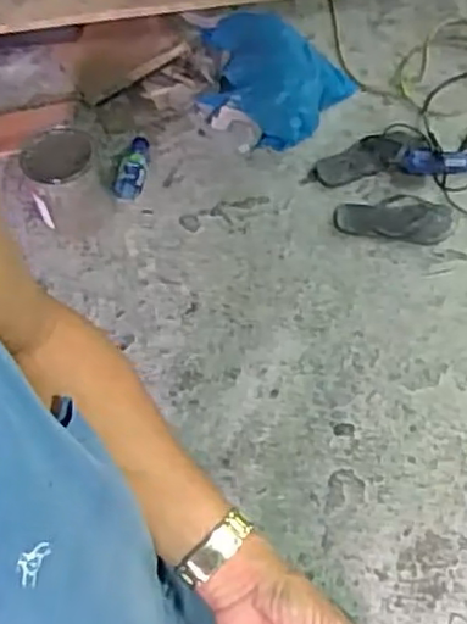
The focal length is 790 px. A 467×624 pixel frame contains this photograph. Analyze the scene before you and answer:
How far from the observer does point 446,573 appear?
1.405m

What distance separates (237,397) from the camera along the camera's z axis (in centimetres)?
158.5

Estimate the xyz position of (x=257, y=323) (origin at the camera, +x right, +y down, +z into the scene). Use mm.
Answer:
(54, 26, 1665)

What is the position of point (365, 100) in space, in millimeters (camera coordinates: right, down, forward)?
(324, -513, 1928)

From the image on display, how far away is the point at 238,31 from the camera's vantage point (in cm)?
190.8

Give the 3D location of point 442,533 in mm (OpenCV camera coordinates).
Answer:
(391, 415, 1442)

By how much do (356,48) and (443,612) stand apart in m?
1.363

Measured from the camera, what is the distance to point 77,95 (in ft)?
6.345

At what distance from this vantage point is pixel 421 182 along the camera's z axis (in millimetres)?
1809

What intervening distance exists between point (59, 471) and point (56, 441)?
0.045ft

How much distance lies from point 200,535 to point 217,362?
1.112 meters

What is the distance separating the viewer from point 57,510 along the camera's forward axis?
342mm

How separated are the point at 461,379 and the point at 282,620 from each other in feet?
3.888

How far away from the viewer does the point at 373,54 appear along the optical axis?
2007 mm

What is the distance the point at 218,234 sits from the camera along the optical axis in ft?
5.770

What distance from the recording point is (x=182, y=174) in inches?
71.62
